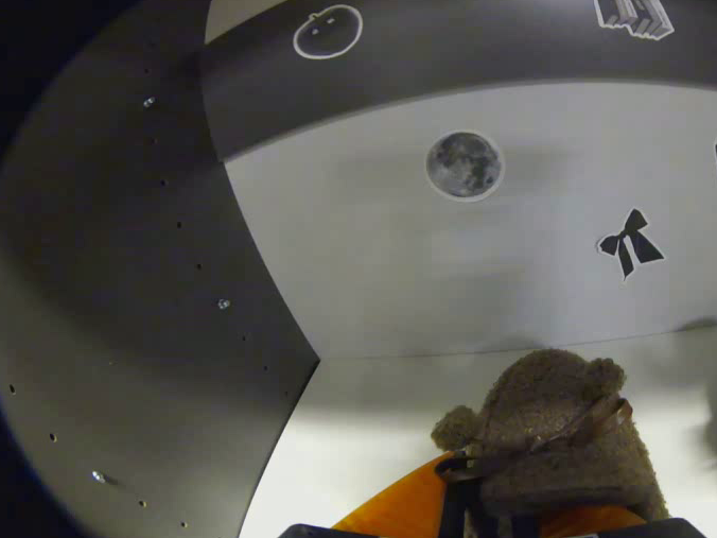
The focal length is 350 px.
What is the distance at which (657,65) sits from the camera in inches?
3.66

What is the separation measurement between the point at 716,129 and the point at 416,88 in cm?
17.3

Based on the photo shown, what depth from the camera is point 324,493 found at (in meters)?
0.165

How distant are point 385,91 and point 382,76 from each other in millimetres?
11

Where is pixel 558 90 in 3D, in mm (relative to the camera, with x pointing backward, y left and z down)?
(-128, -89, -107)

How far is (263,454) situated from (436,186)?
0.229 m

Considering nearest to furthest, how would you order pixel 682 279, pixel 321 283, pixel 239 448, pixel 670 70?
1. pixel 670 70
2. pixel 682 279
3. pixel 239 448
4. pixel 321 283

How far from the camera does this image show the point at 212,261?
0.212 meters

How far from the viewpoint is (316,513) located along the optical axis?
0.152 m

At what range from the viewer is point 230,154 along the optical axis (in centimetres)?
21.5

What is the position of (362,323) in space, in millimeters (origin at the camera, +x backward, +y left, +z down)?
(-250, -2, 45)

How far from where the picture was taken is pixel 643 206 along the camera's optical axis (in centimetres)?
13.4

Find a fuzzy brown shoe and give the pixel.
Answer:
(546, 429)

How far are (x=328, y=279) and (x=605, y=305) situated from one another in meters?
0.189

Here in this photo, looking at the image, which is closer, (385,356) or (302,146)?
(302,146)

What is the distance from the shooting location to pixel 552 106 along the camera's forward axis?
133 mm

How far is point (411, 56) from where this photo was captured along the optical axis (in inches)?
5.80

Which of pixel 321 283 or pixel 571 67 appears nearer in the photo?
pixel 571 67
